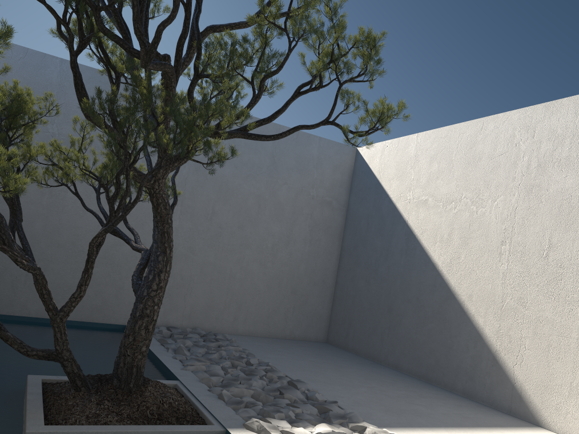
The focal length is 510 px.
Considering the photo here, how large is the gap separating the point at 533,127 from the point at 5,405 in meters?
4.61

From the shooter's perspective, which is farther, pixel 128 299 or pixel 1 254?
pixel 128 299

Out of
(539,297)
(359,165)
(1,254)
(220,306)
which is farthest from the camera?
(359,165)

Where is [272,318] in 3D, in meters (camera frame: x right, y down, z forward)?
(-0.22, 1.33, 6.54)

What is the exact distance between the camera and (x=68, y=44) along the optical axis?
2298 millimetres

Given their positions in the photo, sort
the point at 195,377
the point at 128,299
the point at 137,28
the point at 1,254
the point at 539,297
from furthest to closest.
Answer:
the point at 128,299
the point at 1,254
the point at 539,297
the point at 195,377
the point at 137,28

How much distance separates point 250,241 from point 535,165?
3.37m

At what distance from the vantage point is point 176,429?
8.67ft

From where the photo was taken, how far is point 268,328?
6.51 metres

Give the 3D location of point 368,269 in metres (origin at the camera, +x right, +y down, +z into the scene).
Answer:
(1.00, 0.66, 6.38)

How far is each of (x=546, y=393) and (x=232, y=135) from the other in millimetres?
3291

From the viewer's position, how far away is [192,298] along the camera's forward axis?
19.9 ft

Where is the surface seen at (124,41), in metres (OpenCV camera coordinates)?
(-0.74, -0.79, 2.34)

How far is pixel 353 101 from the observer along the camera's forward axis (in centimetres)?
255

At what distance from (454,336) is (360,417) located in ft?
6.44

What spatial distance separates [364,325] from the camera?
6.22 metres

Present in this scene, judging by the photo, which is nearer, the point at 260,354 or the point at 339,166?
the point at 260,354

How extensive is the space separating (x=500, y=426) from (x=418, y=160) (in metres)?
3.14

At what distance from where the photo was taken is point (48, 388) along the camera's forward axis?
302 cm

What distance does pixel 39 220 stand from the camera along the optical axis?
5.33 metres

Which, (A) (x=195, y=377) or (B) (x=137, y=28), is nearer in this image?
(B) (x=137, y=28)

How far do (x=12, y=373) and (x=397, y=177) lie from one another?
458 centimetres

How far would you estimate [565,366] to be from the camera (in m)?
3.89
